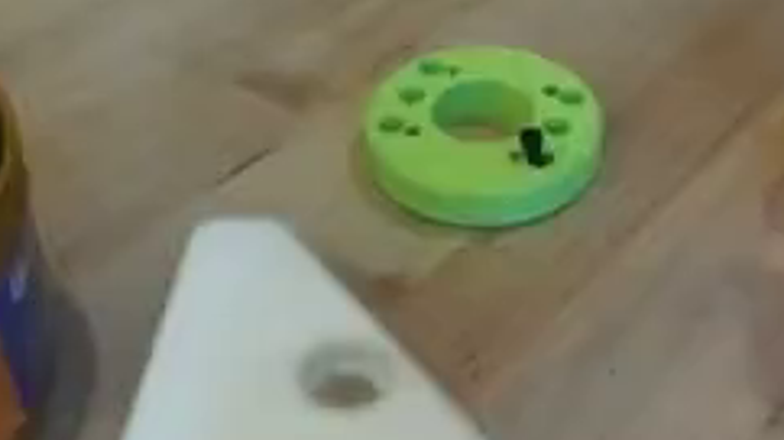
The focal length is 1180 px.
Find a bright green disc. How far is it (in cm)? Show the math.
Location: (484, 118)
Edges: (364, 135), (600, 135)
Size in the image = 600 - 364 = 236 px
Real size ~ 8.8 cm
Depth = focal length * real size / size in the image = 1180 * 8.8 / 236 = 44.0 cm
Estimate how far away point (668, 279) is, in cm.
40.5
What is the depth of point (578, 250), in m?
0.42
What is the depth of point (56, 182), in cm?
44.8
